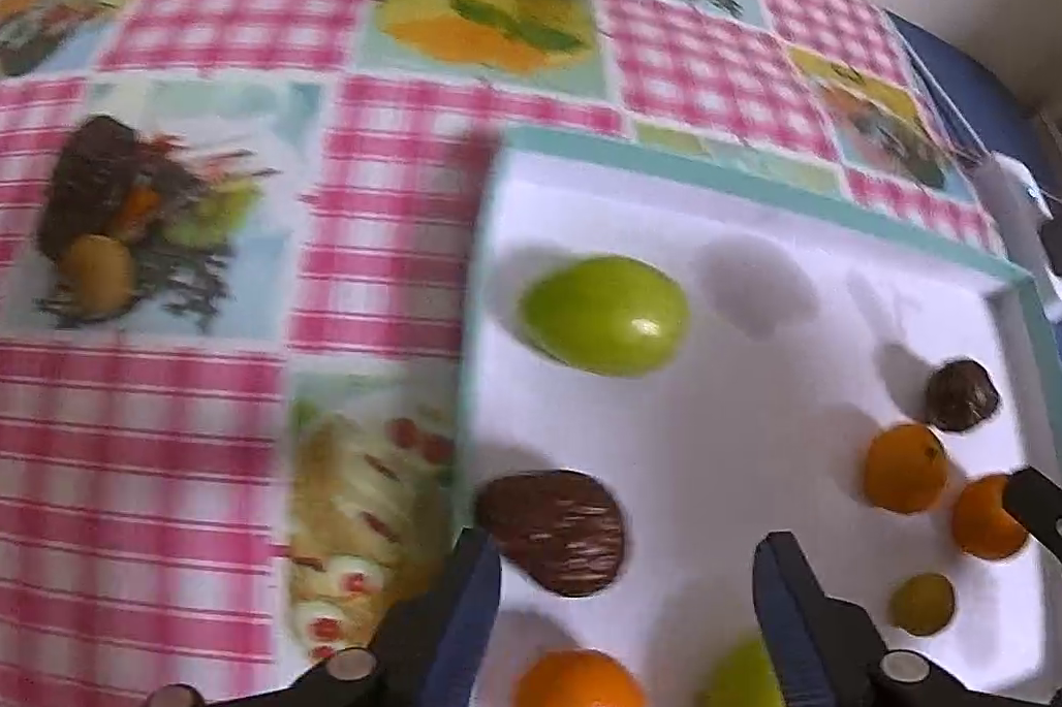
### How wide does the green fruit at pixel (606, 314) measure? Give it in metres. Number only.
0.050

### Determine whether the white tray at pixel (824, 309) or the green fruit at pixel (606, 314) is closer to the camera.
green fruit

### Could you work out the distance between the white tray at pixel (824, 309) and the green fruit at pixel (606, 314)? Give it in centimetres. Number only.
12.0

